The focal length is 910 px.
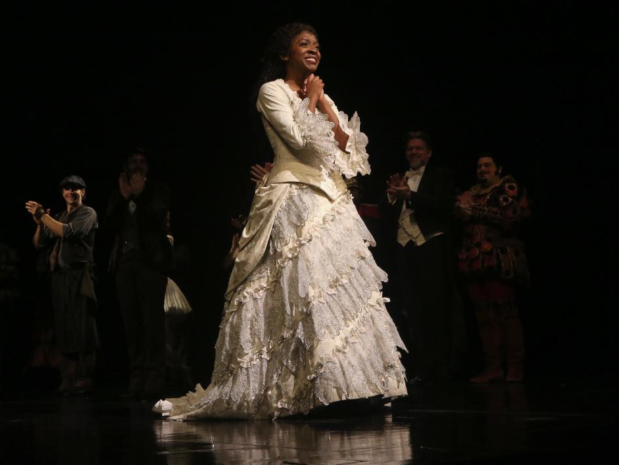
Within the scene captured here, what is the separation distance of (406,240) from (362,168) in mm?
1662

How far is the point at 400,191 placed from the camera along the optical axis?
16.3 feet

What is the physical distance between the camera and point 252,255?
3.37 metres

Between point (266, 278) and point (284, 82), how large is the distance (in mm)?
776

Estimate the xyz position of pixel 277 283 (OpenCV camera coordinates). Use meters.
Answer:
(-0.12, 0.19, 3.33)

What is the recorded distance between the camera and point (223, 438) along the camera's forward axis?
2.78 m

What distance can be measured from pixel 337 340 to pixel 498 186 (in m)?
2.12

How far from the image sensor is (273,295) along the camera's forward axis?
3.34 metres

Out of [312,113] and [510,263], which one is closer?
[312,113]

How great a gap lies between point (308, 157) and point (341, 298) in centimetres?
55

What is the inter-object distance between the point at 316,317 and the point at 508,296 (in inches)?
80.2

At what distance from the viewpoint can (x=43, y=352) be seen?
19.3 ft

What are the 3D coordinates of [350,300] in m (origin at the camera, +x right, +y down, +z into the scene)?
(0.15, 0.24, 3.30)

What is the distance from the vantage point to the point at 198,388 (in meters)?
3.55

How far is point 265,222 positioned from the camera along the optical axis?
339 centimetres

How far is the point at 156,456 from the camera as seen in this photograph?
2.42 m

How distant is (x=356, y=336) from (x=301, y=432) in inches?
20.4

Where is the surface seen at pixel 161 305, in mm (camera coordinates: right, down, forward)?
(-776, 385, 4769)

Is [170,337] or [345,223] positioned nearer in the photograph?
[345,223]

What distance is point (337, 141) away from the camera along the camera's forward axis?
348 centimetres
